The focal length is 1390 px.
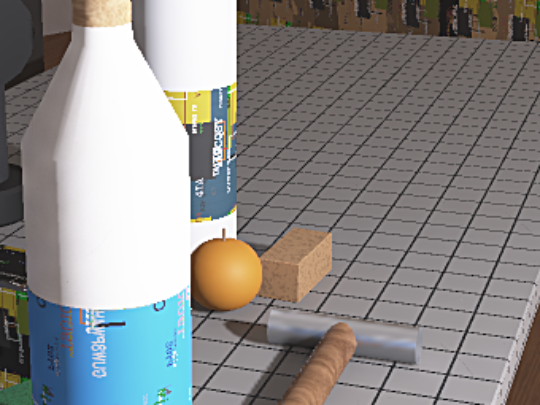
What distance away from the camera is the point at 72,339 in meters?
0.713

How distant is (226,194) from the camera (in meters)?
1.188

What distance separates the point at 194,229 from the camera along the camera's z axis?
118.0 centimetres

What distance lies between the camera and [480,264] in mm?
1204

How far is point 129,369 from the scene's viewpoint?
71.8 centimetres
